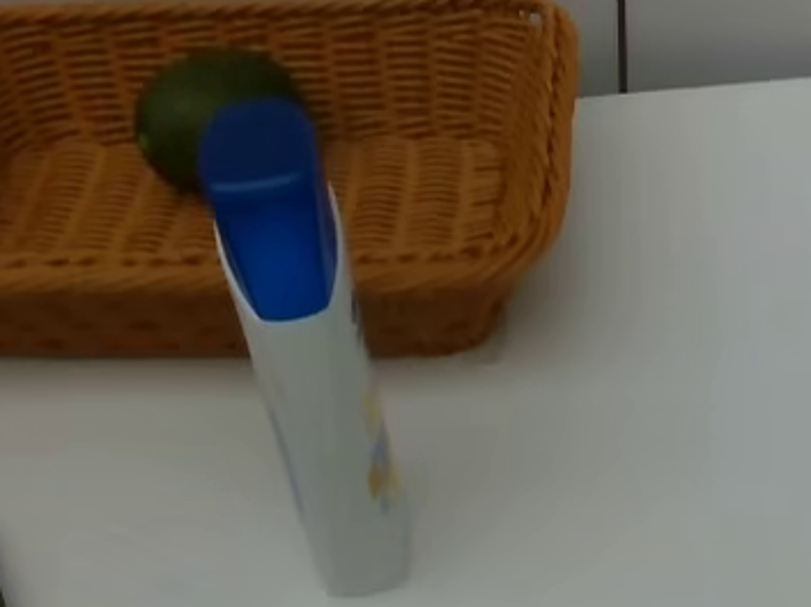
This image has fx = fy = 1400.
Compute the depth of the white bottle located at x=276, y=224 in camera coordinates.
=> 35.8 centimeters
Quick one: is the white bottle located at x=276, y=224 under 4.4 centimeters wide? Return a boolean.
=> True
